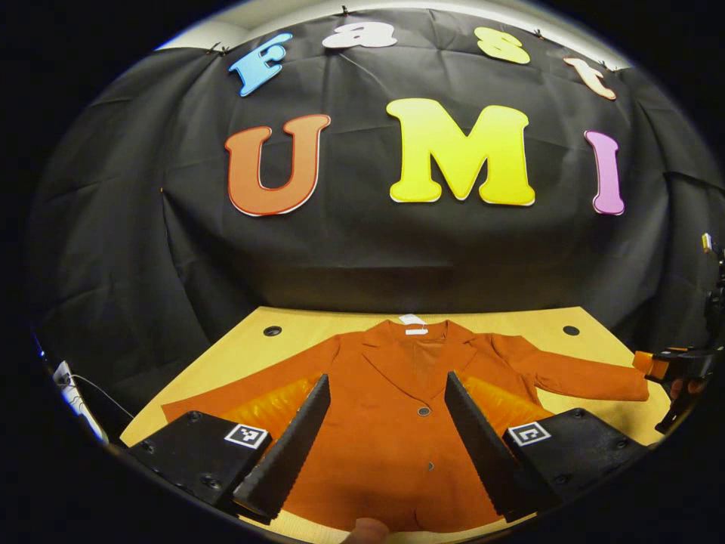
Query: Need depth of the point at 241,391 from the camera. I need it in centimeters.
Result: 37.1
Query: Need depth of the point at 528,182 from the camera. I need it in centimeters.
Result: 42.7
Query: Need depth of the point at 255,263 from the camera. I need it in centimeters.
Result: 62.7
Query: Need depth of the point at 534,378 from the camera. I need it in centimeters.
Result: 32.3
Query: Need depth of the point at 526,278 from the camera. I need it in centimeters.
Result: 53.4
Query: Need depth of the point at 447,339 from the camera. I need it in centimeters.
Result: 50.4
